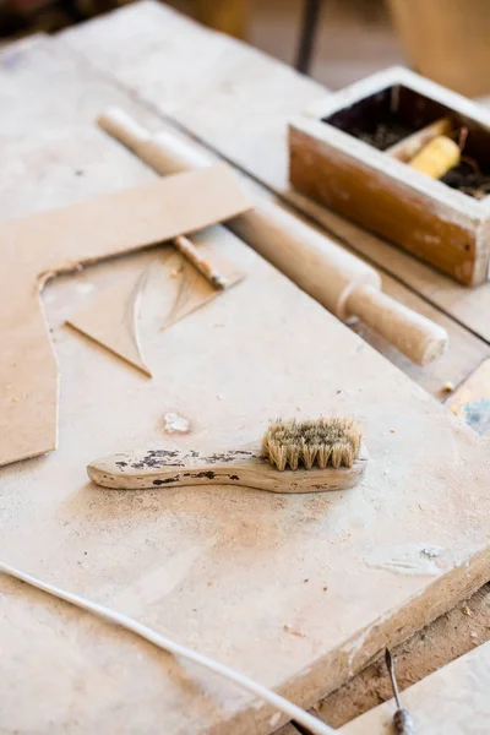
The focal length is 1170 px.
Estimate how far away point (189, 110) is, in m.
1.324
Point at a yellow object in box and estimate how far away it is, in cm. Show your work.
Pixel: (437, 157)
Opposite edges: (414, 168), (458, 146)
Size in pixels = √((458 − 414)² + (168 − 146)²) = 49 px
Real size ≈ 4.5 cm
Distance from the camera = focal length × real size ÷ size in pixels = 1170 × 4.5 ÷ 49 = 107.4 cm
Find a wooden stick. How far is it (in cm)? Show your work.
Pixel: (295, 249)
Opposite edges: (107, 112), (440, 354)
Size in pixels = √((440 − 107)² + (354 − 112)²) = 412 px
Real size ≈ 36.1 cm
Distance from the camera = focal length × real size ÷ size in pixels = 1170 × 36.1 ÷ 412 = 102.5 cm
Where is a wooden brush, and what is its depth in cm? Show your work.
Pixel: (251, 462)
Opposite edges: (90, 474), (364, 452)
Size in pixels = √((364 − 90)² + (474 − 452)²) = 275 px
Real size ≈ 19.9 cm
Distance from the camera = focal length × real size ÷ size in pixels = 1170 × 19.9 ÷ 275 = 84.7 cm
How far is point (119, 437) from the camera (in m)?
0.900
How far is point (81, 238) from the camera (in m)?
1.051
